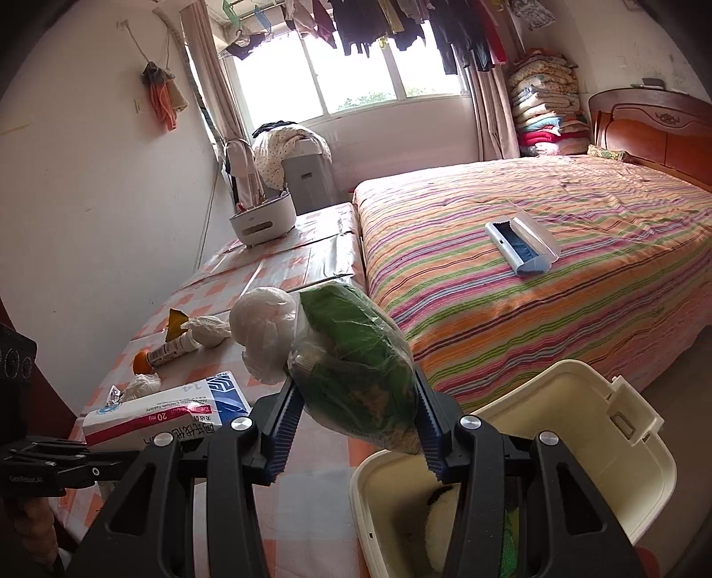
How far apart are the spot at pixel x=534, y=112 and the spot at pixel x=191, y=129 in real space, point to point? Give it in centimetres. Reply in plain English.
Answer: About 265 centimeters.
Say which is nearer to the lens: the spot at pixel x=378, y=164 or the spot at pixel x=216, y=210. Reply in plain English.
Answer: Closer: the spot at pixel x=216, y=210
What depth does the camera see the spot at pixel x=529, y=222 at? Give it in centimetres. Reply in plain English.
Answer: About 33 centimeters.
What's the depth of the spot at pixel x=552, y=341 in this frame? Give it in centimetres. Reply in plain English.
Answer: Maybe 26 centimeters.
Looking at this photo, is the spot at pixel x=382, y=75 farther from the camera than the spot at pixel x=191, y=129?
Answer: Yep
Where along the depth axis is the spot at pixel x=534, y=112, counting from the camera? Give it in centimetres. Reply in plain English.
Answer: It's about 158 centimeters away.
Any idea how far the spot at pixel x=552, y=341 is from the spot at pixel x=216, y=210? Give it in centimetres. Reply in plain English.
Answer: Estimated: 161 centimeters.
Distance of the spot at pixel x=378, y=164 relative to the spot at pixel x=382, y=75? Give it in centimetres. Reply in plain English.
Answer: The distance is about 99 centimeters.
